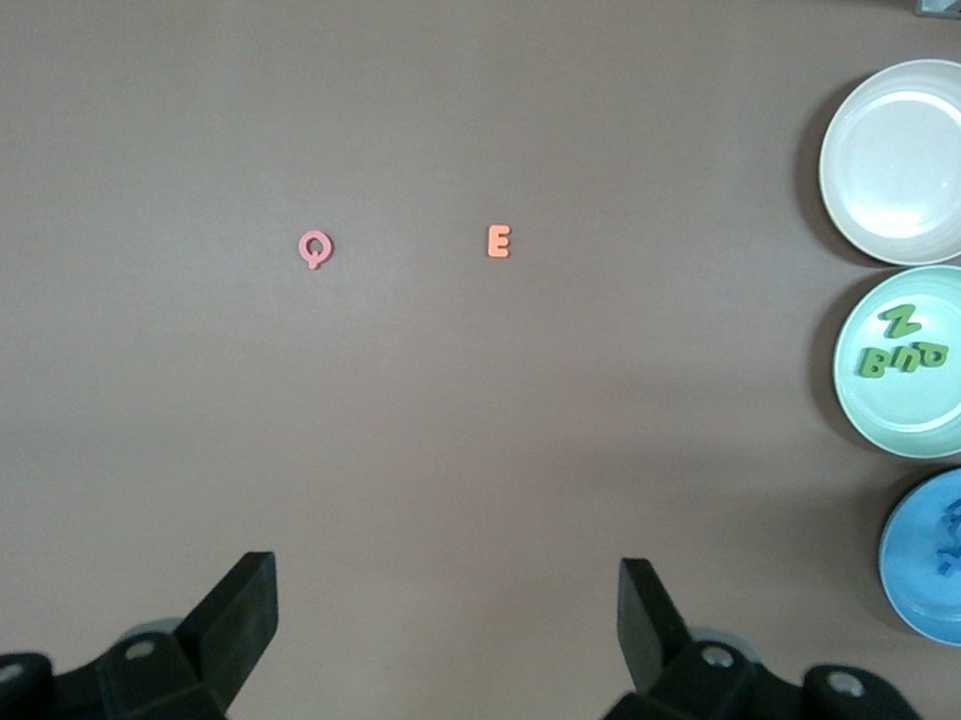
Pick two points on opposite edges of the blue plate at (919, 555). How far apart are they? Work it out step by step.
Physical size ~ 15.3 cm
Edges: (919, 486), (919, 632)
Size in the image = 632 - 486 = 146 px
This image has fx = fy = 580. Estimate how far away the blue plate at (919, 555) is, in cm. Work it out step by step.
Depth = focal length * physical size / size in the image = 580 * 15.3 / 146 = 60.8 cm
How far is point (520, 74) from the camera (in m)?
0.588
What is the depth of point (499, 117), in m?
0.592
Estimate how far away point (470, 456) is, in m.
0.625
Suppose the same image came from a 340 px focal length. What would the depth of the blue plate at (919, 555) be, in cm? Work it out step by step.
Depth = focal length * physical size / size in the image = 340 * 15.3 / 146 = 35.6 cm
